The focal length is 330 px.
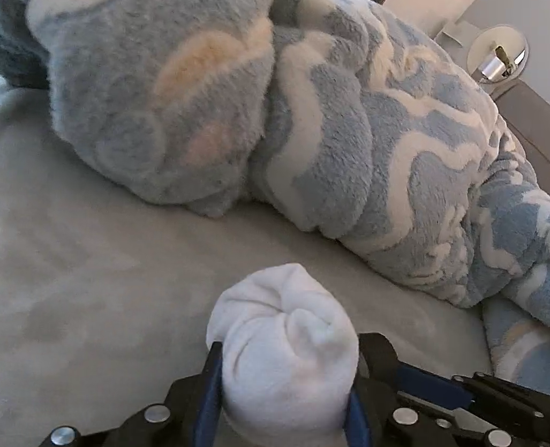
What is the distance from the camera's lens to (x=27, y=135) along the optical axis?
0.155 m

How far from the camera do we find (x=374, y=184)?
0.191m

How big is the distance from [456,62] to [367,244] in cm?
240.5

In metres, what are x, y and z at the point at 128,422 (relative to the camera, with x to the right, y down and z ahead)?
(-0.037, 0.048, 0.065)

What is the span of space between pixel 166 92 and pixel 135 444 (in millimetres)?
116

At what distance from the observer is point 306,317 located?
9.8 cm

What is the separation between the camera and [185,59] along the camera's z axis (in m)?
0.110

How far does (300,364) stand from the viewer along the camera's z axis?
8.7 centimetres

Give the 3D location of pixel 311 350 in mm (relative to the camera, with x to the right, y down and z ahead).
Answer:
(11, 37, 90)

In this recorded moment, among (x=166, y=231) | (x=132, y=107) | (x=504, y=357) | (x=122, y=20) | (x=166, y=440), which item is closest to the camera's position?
(x=166, y=440)

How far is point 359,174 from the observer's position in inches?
7.24

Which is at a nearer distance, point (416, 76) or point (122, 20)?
point (122, 20)

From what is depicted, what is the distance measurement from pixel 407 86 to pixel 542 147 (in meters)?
1.780

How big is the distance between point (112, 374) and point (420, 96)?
277 mm

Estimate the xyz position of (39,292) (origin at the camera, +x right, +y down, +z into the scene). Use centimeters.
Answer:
(-9.5, 2.4, 10.5)

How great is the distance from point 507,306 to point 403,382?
24.0 centimetres

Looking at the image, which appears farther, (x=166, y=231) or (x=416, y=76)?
(x=416, y=76)

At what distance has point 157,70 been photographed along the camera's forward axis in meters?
0.108

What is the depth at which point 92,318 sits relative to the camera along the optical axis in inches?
4.43

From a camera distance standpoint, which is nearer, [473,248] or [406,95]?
[406,95]

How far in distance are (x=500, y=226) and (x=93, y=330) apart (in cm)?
35.8

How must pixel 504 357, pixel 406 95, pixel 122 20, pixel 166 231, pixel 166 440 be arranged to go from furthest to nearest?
pixel 504 357
pixel 406 95
pixel 166 231
pixel 122 20
pixel 166 440

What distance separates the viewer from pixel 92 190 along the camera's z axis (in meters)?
0.159
